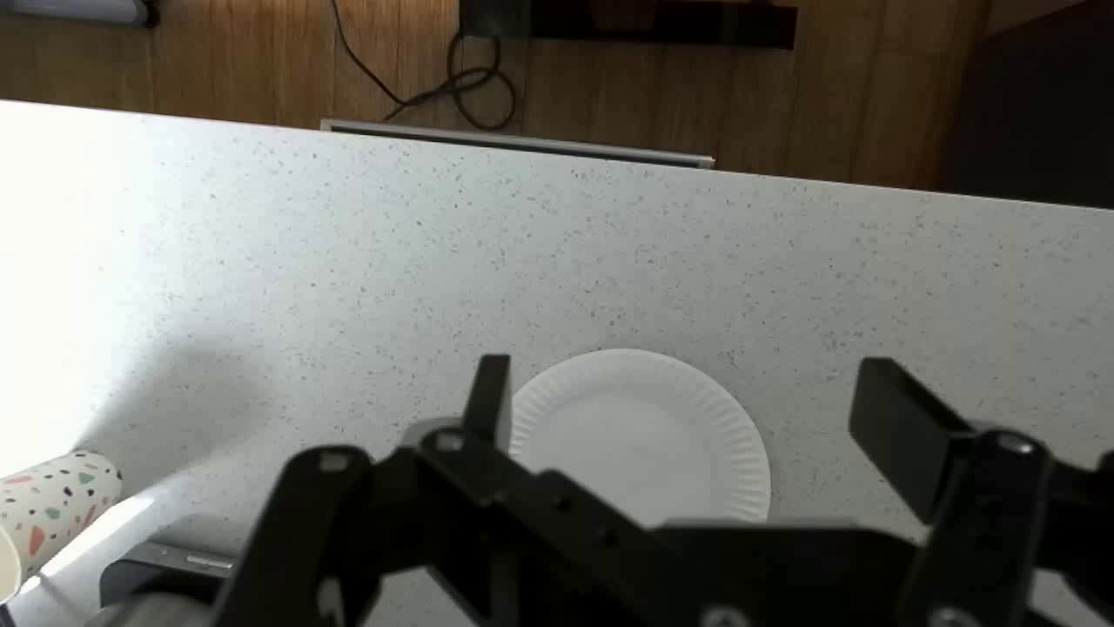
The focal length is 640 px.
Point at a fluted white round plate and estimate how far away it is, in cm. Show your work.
Position in the image: (628, 421)
Edge pixels: (532, 379), (770, 496)
Apparent span = sqrt((770 - 532)^2 + (496 - 379)^2) = 265 px
Physical span ≈ 20.6 cm
Distance = focal length * physical span / apparent span = 640 * 20.6 / 265 = 49.8 cm
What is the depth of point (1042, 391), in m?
0.464
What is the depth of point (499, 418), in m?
0.130
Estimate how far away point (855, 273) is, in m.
0.459
